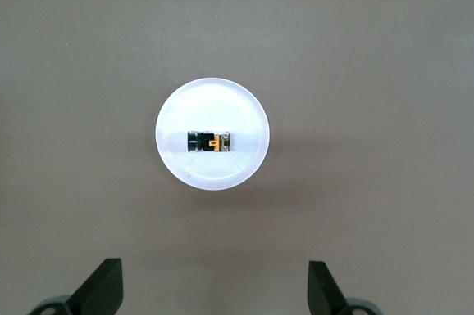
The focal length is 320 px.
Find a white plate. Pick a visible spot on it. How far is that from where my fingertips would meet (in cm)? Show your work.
Where the fingertips would meet: at (218, 269), depth ≈ 16.4 cm
White plate: at (217, 105), depth ≈ 51.8 cm
Forward = object depth - fingertip depth = 51.8 - 16.4 = 35.4 cm
Right of the fingertips ≈ -2.4 cm
Down from the fingertips ≈ -13.9 cm
Straight-line distance = √(forward² + right² + down²) = √(35.4² + (-2.4)² + (-13.9)²) = 38.1 cm
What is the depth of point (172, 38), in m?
0.501
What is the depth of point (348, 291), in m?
0.593
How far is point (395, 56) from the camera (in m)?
0.514
